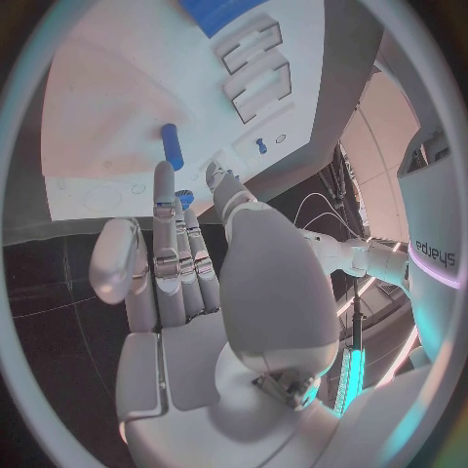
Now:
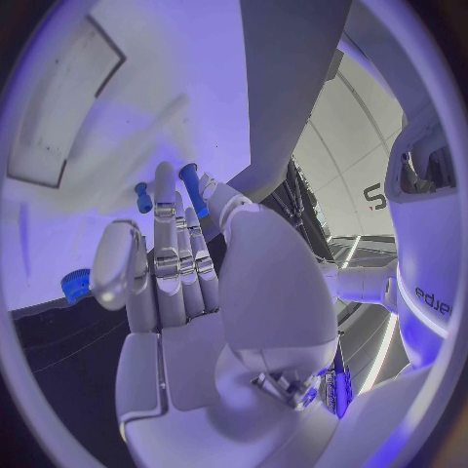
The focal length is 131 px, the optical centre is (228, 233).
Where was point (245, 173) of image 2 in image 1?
[302, 149]
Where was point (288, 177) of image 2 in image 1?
[333, 160]
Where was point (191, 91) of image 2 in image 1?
[295, 100]
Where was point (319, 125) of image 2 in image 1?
[368, 115]
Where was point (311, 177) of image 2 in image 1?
[357, 170]
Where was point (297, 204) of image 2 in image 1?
[340, 186]
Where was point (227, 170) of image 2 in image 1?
[295, 143]
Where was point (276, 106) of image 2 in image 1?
[329, 108]
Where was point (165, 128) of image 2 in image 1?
[280, 114]
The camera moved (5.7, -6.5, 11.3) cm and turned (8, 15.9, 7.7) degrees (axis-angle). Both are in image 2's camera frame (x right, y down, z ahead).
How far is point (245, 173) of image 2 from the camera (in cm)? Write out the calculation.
Match in image 1: (302, 149)
Lens distortion: too large to triangulate
Depth ≈ 24.6 cm
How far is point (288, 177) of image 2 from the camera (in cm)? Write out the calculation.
Match in image 1: (333, 160)
Lens distortion: too large to triangulate
Depth ≈ 63.9 cm
